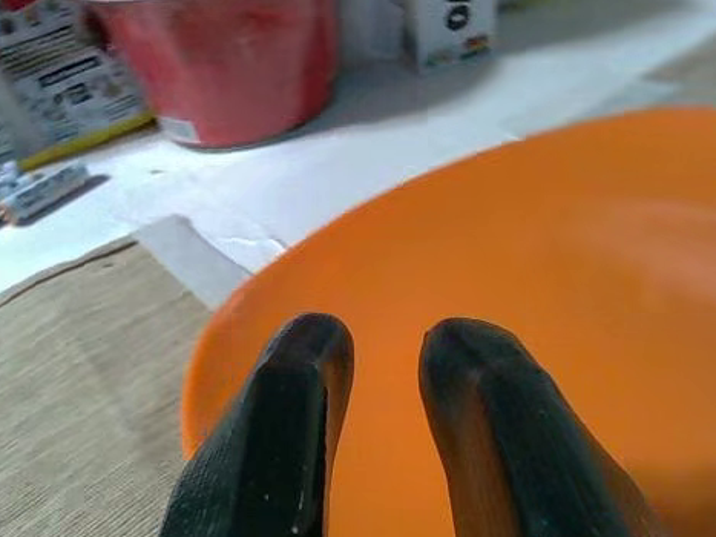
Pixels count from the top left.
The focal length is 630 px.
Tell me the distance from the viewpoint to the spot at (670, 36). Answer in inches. 13.7 in
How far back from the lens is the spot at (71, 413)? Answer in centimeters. 19.7 cm
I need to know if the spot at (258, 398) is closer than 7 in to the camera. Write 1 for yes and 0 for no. 1
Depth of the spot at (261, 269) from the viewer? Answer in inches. 9.8 in
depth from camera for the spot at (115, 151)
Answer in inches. 14.0 in
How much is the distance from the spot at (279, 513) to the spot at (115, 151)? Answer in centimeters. 33.6 cm
